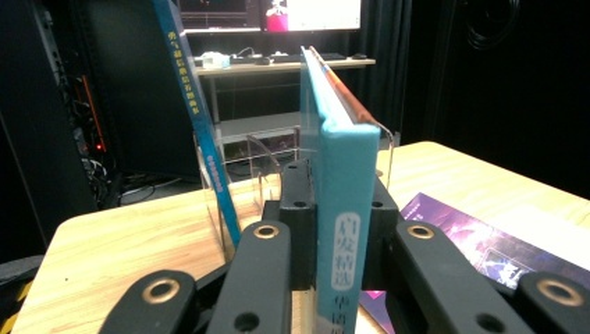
(1) Need depth of the spot at <230, 226> from the camera. Give it in cm. Return JSON.
Solution: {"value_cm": 23.2}
(2) If I'm looking through this camera, how far away is the spot at <373, 49> in cm? Return JSON.
Solution: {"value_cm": 245.9}
(3) For the spot at <537, 132> and the spot at <10, 208>, which is farther from the camera? Return JSON.
Solution: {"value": "spot at <537, 132>"}
(4) Using depth, how far is the spot at <244, 203> from the spot at <9, 63> in cm? Return JSON.
Solution: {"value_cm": 117.9}
(5) Does the spot at <96, 49> appear closer to the camera than the spot at <9, 63> in this picture? Return JSON.
Solution: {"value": false}
(6) Give the depth of the spot at <244, 203> relative to the camera. Give it in cm. Return JSON.
Solution: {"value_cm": 51.9}
